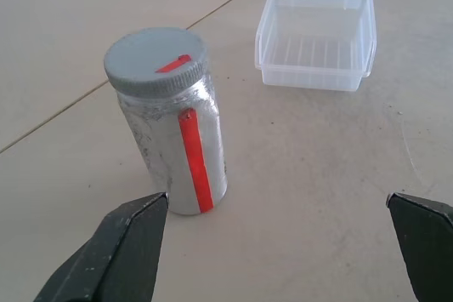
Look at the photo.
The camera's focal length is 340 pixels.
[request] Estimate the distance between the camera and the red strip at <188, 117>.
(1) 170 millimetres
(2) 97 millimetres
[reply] 1
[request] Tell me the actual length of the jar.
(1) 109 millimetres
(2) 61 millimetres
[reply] 1
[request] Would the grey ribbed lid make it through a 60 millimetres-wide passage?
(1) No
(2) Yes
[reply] 2
